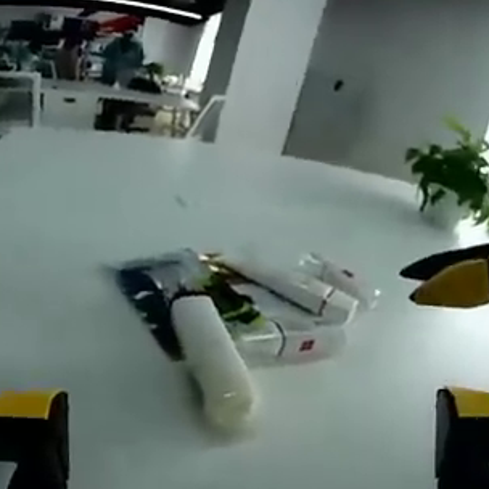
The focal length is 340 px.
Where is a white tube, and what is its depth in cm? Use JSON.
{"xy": [214, 362], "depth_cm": 24.9}
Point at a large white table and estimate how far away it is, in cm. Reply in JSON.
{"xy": [23, 256], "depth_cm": 34.4}
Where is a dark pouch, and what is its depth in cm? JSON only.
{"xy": [148, 291], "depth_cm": 35.7}
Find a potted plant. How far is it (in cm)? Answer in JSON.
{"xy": [457, 176], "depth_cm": 93.6}
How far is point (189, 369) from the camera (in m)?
0.281
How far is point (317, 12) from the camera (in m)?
2.637
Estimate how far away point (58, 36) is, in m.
3.916
